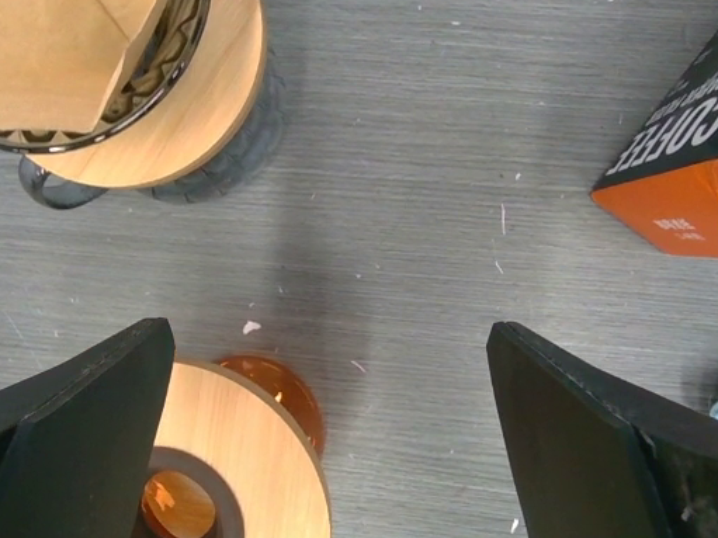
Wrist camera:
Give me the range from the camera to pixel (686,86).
Along the camera's viewing axis, pixel (686,86) is 11.9 inches out.
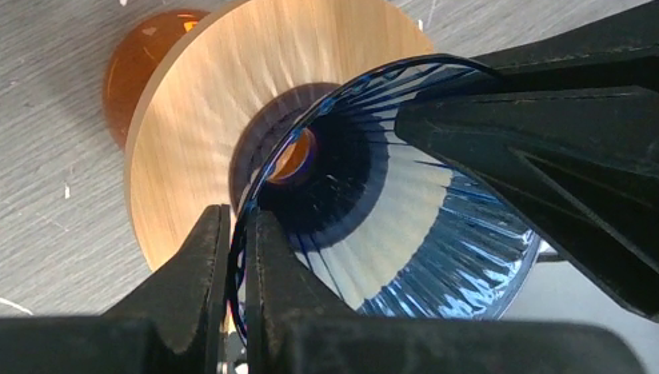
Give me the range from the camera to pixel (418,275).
Along the camera's viewing axis, pixel (418,275) is 7.6 inches out.
